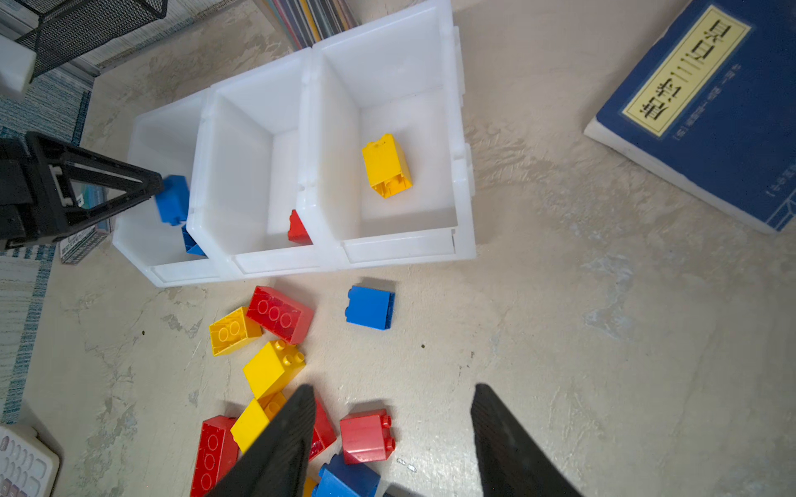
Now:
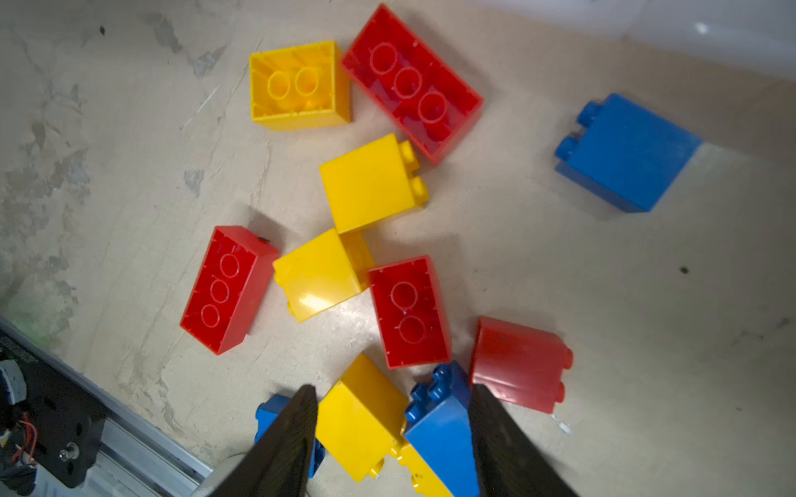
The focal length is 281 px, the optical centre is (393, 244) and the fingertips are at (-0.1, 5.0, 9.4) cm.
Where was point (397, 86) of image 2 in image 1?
[270, 316]
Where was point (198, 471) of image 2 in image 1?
out of view
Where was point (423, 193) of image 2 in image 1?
[289, 362]
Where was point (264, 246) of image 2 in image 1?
[230, 422]
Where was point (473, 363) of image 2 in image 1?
[343, 444]
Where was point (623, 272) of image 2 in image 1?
[400, 359]
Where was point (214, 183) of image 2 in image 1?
[204, 394]
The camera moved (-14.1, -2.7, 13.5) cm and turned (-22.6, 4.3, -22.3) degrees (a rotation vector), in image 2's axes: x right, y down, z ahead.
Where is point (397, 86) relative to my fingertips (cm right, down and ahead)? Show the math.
In image 1: (270, 316)
Lens distortion: small
Without the rotation = (270, 316) rotated by (22.6, -4.3, 22.3) degrees = (245, 148)
Disparity in x = 245 − 397 = -152 px
Pixels from centre = 245 − 393 = -148 px
Depth = (focal length × move right − pixels from centre × move ahead) ÷ disparity = (281 × (-14.1) − (-148) × 13.5) ÷ (-152) = (-3962.1 − (-1998)) ÷ (-152) = -1964.1 ÷ (-152) = 12.9 cm
Right of the camera ≈ 0.2 cm
Down from the camera ≈ -6.8 cm
Offset = (right, down, depth) − fingertips = (0.2, -6.8, 12.9) − (-0.1, 5.0, 9.4) = (0.3, -11.8, 3.5) cm
Between the fingers? no
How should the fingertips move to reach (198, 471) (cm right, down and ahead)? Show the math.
In image 1: out of view, so can't triangulate
Estimated depth ≈ 20.4 cm
Right of the camera ≈ -14.3 cm
Down from the camera ≈ 15.5 cm
Offset = (right, down, depth) − fingertips = (-14.3, 15.5, 20.4) − (-0.1, 5.0, 9.4) = (-14.2, 10.5, 11.0) cm
Between the fingers? no
